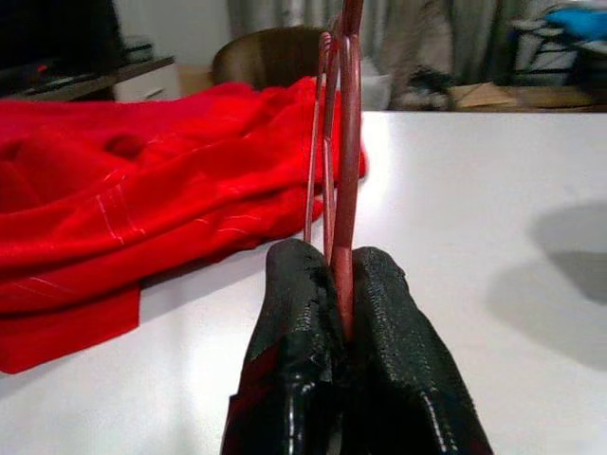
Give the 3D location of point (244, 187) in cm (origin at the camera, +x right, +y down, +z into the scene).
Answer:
(-4.8, -2.8, 30.5)

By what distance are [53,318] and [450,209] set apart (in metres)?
0.318

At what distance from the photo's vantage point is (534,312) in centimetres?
24.1

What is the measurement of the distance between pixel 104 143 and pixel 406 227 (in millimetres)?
274

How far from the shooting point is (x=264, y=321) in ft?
0.227

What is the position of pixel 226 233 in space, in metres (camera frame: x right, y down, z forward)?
(-0.057, 0.008, 0.280)

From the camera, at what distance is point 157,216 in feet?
0.884

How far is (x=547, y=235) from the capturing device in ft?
1.024

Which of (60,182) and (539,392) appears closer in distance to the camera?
(539,392)

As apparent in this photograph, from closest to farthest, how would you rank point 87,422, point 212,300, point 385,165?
point 87,422, point 212,300, point 385,165

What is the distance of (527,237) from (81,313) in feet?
1.083

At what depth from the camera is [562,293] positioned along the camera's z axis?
0.835 ft

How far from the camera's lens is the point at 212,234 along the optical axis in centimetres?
27.6

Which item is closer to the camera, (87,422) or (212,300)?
(87,422)

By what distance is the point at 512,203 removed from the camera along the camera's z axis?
361mm

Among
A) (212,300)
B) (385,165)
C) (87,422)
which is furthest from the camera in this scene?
(385,165)

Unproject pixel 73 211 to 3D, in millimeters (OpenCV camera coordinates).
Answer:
(-150, -7, 250)

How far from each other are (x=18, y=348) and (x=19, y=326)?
0.013 meters

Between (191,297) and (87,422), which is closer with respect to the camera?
(87,422)

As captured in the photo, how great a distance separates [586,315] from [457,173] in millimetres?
214

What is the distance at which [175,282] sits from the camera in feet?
0.908

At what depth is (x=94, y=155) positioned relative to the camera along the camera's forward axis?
1.000ft
